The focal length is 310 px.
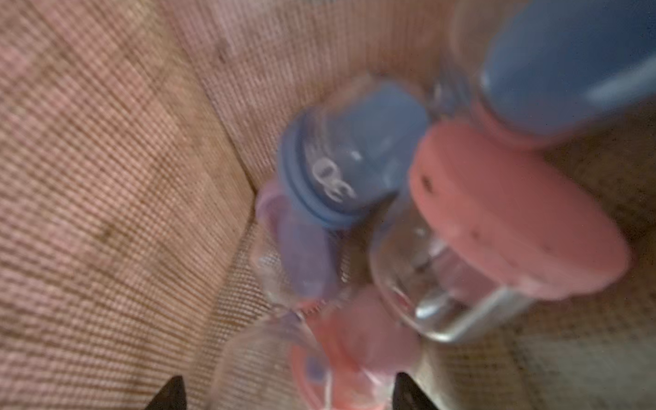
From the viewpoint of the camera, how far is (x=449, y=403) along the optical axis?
11.3 centimetres

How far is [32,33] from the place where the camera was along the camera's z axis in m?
0.060

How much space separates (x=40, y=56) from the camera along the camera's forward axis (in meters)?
0.062

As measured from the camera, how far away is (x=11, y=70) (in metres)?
0.057

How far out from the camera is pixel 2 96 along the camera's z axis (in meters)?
0.057

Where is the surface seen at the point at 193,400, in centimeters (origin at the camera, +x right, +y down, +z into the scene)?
(-6.2, 8.4, 13.4)

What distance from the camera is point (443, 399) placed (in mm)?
114

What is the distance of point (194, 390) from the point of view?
0.456 ft

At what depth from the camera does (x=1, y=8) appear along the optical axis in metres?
0.055

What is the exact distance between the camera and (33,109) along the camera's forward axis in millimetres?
61
